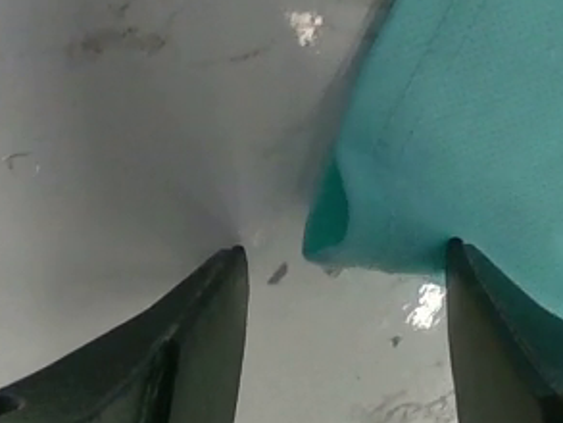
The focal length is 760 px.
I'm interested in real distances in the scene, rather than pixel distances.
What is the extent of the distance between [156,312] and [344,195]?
0.176 feet

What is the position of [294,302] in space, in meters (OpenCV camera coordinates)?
(0.003, 0.019, 0.162)

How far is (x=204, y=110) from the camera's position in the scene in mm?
138

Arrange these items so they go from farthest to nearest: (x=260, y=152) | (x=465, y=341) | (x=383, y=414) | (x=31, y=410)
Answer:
1. (x=383, y=414)
2. (x=260, y=152)
3. (x=465, y=341)
4. (x=31, y=410)

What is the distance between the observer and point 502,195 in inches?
6.39

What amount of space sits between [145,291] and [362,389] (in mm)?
59

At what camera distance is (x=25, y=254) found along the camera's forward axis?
5.60 inches

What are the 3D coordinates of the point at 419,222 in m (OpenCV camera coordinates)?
(0.030, 0.002, 0.159)

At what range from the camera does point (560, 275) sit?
17.6 cm

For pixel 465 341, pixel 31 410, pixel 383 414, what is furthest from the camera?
pixel 383 414

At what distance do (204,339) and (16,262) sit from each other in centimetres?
5.0

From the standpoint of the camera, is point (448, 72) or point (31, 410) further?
point (448, 72)

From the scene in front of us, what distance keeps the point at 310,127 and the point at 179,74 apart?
2.7 centimetres

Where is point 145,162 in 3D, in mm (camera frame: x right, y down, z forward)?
(-25, -9, 140)

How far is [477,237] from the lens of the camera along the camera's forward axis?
16.5cm

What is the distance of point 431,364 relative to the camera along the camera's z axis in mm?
180

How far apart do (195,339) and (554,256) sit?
10.4cm

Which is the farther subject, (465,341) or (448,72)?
(448,72)

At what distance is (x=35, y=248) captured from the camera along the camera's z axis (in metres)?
0.142

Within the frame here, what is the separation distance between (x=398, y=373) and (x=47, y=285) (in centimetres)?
8.2

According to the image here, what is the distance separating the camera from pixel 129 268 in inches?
5.85

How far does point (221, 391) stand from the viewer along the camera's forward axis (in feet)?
0.404

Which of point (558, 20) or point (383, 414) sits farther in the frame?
point (383, 414)
